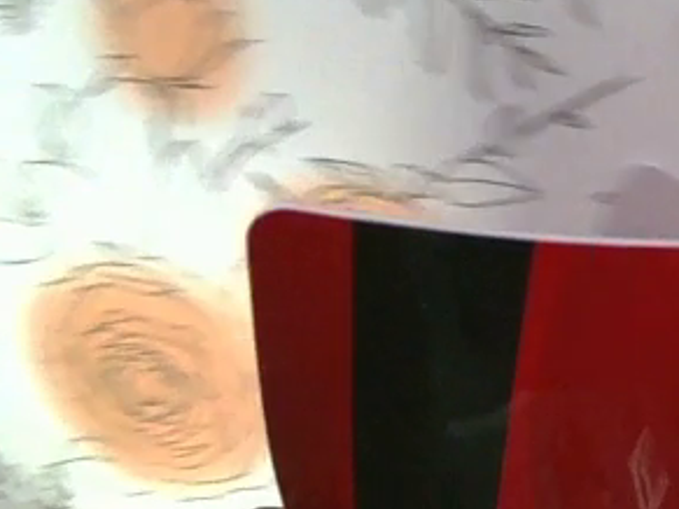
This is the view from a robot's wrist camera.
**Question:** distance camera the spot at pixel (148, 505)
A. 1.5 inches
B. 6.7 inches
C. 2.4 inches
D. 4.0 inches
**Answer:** B

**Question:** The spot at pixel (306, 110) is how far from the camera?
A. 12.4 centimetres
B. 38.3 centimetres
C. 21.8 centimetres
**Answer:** A

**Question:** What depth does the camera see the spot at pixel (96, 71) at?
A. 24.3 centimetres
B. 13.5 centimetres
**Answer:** B

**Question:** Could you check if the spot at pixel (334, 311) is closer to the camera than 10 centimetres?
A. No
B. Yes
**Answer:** B

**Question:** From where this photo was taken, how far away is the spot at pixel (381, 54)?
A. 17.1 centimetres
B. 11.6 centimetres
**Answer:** B

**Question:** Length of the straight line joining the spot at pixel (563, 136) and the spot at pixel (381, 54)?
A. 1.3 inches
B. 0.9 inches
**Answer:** B

